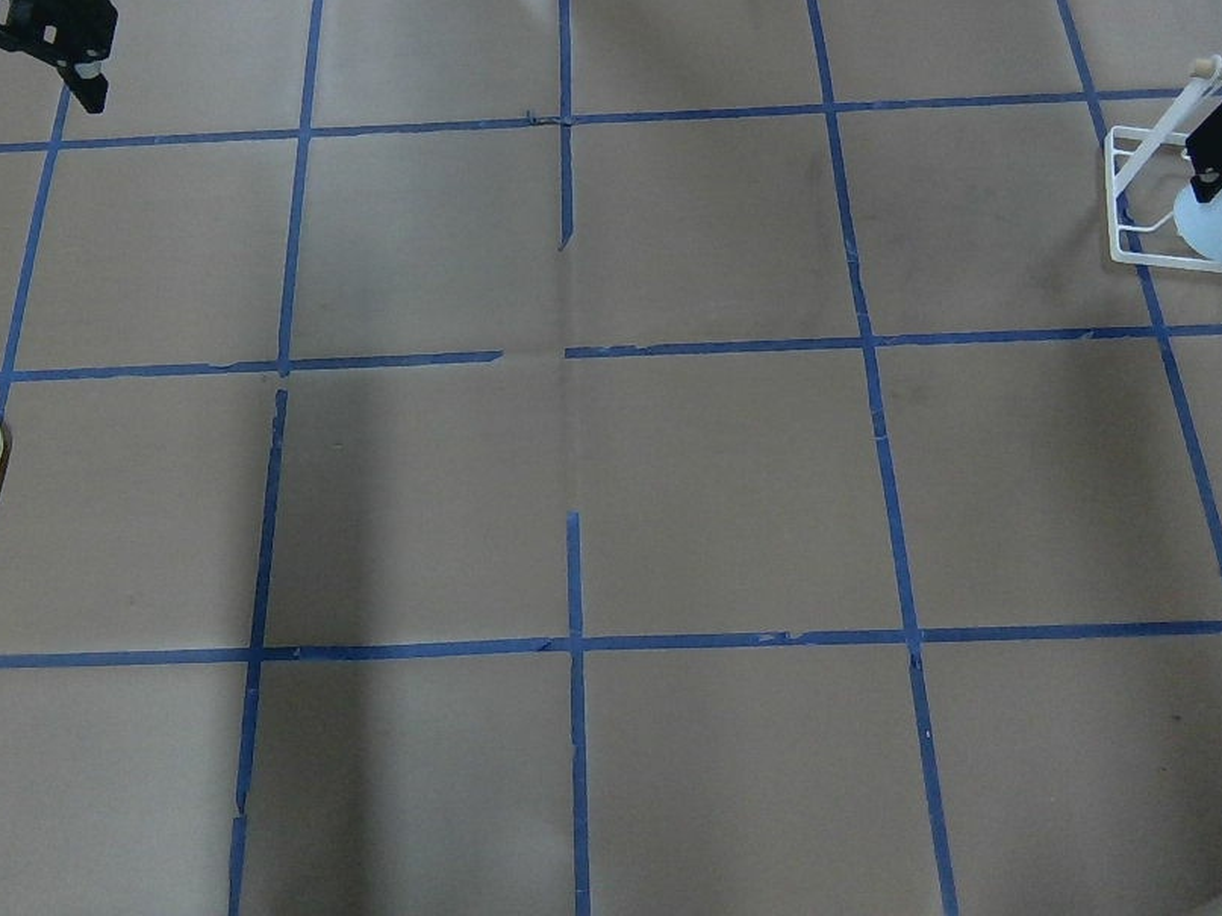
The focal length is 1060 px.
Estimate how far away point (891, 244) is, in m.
0.910
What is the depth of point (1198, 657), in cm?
76.1
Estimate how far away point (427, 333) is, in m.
0.902
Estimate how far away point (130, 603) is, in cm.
81.6
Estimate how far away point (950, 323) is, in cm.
87.4
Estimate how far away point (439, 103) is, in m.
0.997
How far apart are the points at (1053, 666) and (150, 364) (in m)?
0.750
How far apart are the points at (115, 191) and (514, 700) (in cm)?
59.4
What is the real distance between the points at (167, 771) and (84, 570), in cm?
17.3
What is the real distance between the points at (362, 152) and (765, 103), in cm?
37.6
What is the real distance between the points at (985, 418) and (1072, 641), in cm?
17.7
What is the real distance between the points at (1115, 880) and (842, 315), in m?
0.446
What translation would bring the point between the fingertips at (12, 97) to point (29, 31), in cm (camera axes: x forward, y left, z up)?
-6.3, -4.0, 1.5
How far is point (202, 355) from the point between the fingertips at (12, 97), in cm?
36.7
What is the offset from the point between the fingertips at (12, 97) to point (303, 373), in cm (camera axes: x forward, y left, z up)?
33.3, -7.8, -14.7
